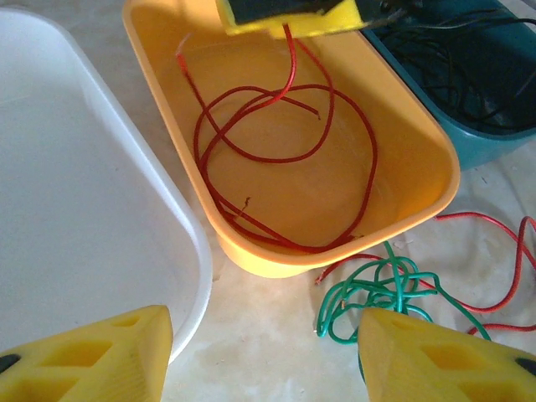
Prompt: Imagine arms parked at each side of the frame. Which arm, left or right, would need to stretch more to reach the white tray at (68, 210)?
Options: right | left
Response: right

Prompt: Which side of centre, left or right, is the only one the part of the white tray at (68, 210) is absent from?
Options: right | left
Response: right

